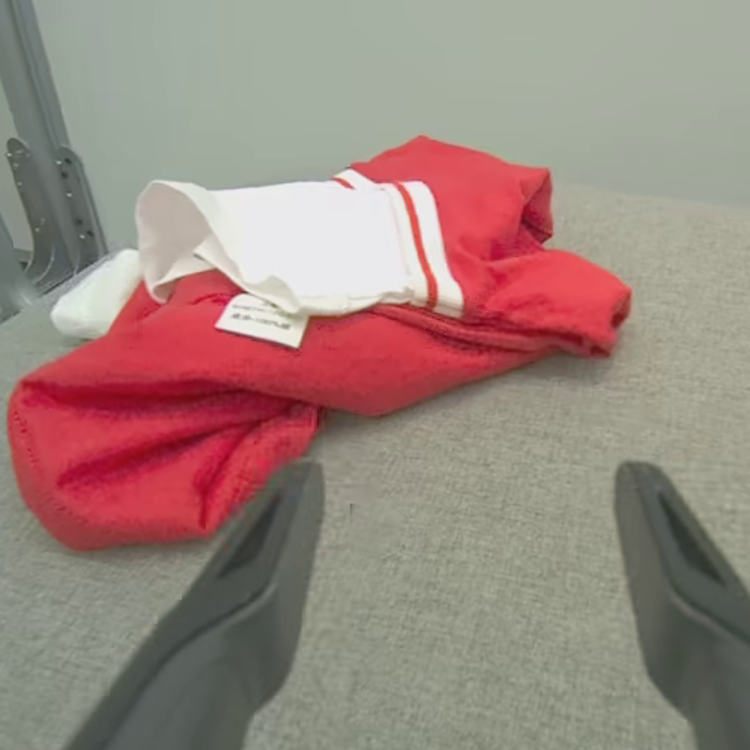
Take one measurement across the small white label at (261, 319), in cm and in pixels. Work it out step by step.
Actual size ≈ 2.6 cm
Endpoints: (224, 308), (305, 332)
Size in pixels = √((305 − 224)² + (332 − 308)²) = 84 px
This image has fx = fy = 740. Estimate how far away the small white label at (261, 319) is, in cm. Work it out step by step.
Distance from the camera = focal length × actual size ÷ size in pixels = 740 × 2.6 ÷ 84 = 22.9 cm
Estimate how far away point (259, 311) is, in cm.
23.1
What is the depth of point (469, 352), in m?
0.262
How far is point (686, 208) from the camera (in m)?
0.427
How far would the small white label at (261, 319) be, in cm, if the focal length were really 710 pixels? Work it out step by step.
Distance from the camera = focal length × actual size ÷ size in pixels = 710 × 2.6 ÷ 84 = 22.0 cm
